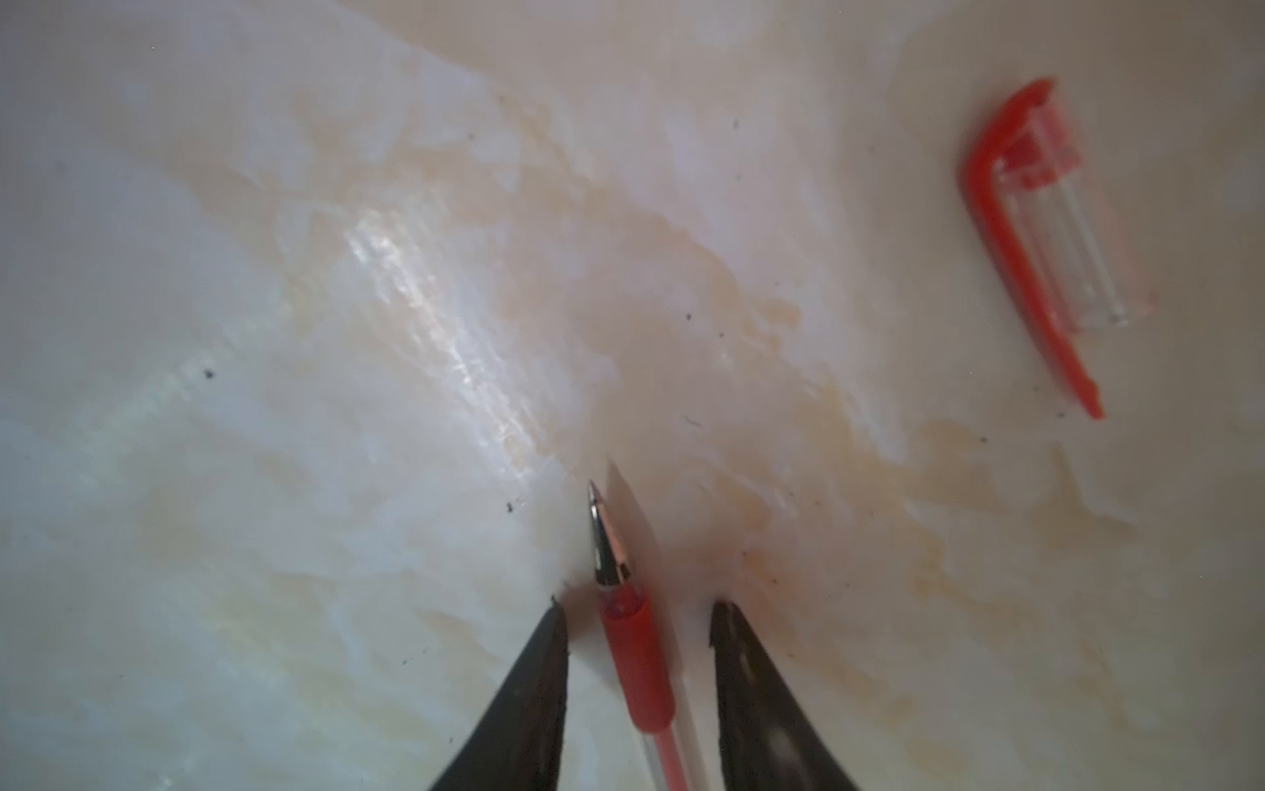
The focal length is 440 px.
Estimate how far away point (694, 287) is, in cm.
7.5
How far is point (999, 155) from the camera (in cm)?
6.4
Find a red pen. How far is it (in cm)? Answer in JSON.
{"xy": [626, 602], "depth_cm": 8.8}
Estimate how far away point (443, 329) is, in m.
0.079
